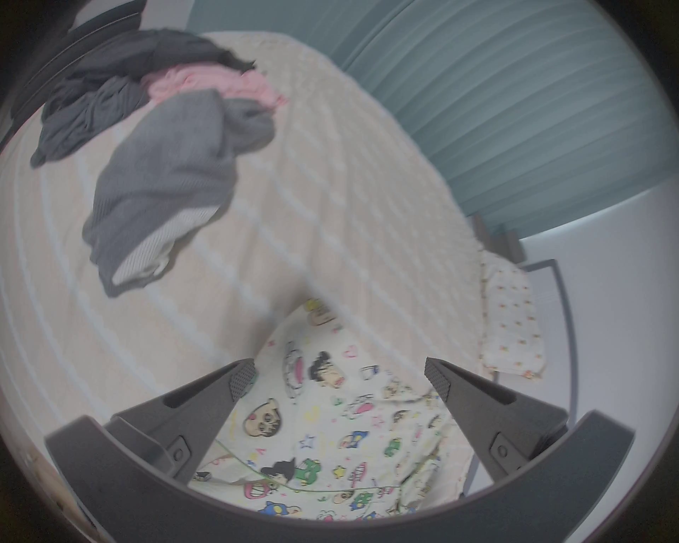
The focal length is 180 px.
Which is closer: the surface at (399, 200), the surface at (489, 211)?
The surface at (399, 200).
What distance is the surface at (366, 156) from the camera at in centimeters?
44.1 centimeters.
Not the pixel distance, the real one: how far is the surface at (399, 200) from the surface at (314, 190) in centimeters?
27.7 centimeters.
